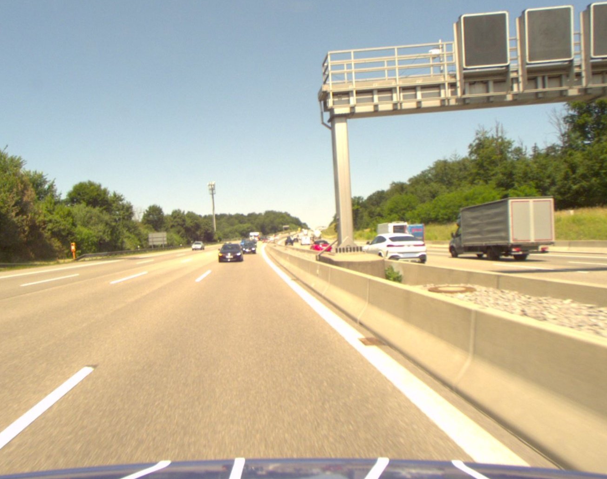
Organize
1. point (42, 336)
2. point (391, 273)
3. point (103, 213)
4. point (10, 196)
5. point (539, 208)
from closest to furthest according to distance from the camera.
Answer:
point (42, 336), point (391, 273), point (539, 208), point (10, 196), point (103, 213)

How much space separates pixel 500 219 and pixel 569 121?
241 ft

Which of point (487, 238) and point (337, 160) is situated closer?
point (337, 160)

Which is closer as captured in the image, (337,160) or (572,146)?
(337,160)

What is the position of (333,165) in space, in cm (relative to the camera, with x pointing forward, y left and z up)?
(1420, -81, 241)

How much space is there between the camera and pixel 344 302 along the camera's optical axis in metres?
9.19

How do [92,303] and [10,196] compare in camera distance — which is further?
[10,196]

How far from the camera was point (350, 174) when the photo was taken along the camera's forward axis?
13.9 metres

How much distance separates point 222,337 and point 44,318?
4.93m

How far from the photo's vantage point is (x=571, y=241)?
2139 cm

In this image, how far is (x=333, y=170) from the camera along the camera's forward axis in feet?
46.6

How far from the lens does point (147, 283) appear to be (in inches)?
665

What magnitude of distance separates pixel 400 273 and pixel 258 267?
13628mm

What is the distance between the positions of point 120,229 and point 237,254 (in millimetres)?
52859

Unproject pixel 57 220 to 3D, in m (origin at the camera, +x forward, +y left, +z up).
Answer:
(48.42, 30.59, 2.34)

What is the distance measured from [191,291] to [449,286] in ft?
26.9

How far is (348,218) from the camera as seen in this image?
13.9 metres

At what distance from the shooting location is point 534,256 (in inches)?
902

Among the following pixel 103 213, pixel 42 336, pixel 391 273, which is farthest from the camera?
pixel 103 213

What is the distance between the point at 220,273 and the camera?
71.0 feet

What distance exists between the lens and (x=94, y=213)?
6000cm

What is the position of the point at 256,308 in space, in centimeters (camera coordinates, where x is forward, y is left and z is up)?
(1047, 126, -172)

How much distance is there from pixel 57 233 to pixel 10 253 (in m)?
12.6
